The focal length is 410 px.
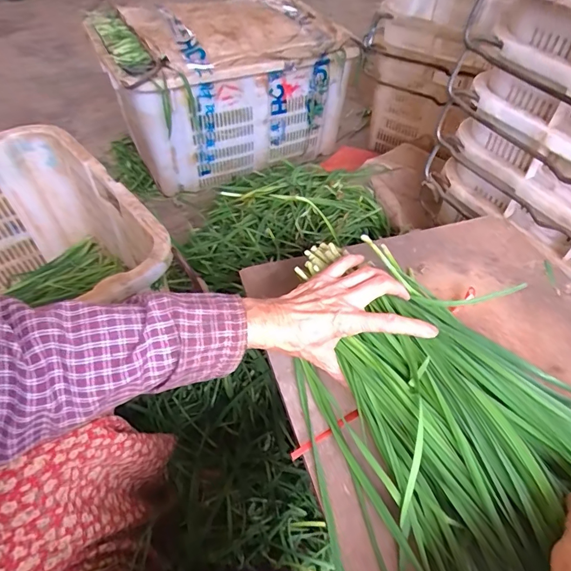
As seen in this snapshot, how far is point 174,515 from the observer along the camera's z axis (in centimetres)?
61.5

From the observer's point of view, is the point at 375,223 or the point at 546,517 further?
the point at 375,223

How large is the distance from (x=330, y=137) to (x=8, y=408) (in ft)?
4.01

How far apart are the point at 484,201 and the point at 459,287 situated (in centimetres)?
25.6

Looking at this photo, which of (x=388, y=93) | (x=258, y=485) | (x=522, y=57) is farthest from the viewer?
(x=388, y=93)

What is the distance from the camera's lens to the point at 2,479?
34.7 cm

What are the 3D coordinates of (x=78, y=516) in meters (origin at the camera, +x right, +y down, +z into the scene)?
(-0.197, 0.221, 0.398)

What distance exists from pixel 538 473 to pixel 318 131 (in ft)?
3.72

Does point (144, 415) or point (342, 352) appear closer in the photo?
point (342, 352)

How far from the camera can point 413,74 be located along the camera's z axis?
3.836 feet

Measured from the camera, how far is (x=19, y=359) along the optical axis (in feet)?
1.00

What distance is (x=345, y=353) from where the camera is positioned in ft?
1.30

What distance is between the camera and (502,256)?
56.9 cm

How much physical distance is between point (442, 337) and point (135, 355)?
273 millimetres

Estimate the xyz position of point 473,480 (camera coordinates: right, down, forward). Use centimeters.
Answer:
(14.9, 15.4, 31.3)

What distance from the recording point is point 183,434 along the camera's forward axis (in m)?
0.73

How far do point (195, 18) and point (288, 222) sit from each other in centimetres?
57.7

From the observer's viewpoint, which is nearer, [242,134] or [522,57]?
[522,57]

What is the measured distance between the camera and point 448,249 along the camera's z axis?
570 mm

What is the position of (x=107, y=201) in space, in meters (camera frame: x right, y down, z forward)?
(-0.305, -0.145, 0.726)

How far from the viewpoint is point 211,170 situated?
1.15 meters

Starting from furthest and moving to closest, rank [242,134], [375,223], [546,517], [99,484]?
1. [242,134]
2. [375,223]
3. [99,484]
4. [546,517]

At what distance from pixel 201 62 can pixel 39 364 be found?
84.9cm
